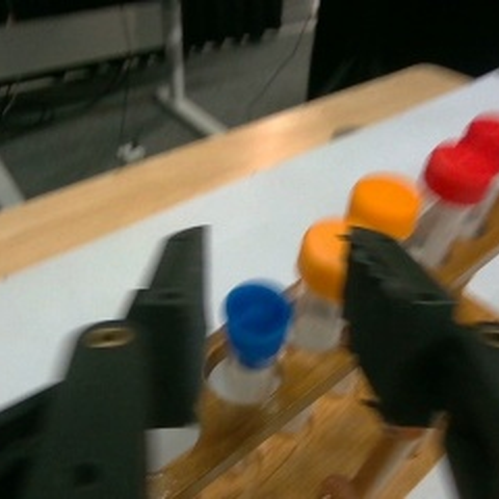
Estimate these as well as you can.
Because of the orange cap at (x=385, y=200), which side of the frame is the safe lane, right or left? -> left
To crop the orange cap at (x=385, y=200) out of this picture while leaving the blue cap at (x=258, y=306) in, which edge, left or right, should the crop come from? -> right
